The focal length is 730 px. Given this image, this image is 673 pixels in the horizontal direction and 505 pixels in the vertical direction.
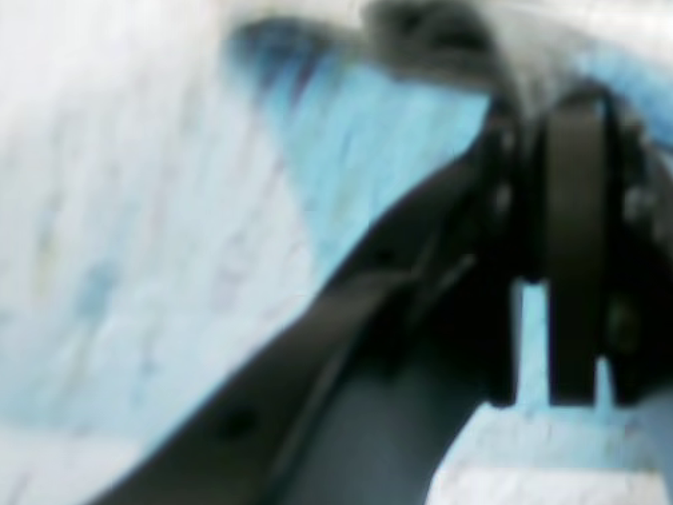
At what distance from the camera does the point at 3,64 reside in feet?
1.205

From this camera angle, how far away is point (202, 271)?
0.396m

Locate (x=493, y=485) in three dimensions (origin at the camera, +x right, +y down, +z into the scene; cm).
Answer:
(9.9, 14.8, 46.6)

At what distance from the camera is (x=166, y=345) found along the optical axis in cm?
38.8

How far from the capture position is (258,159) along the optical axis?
1.348 ft

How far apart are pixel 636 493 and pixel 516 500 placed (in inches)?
4.20

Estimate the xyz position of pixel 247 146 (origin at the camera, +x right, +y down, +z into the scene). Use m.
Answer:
(-0.044, -0.057, 0.410)

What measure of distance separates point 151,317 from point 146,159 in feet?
0.247

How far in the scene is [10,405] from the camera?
1.181 ft

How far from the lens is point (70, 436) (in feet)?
1.210

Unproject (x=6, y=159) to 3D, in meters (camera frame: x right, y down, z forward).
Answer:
(-0.136, -0.042, 0.365)

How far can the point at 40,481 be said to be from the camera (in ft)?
1.191

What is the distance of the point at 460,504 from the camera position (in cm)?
45.6

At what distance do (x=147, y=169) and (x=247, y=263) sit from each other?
66mm

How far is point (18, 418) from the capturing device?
36.0cm

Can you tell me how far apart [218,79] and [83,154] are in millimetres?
74
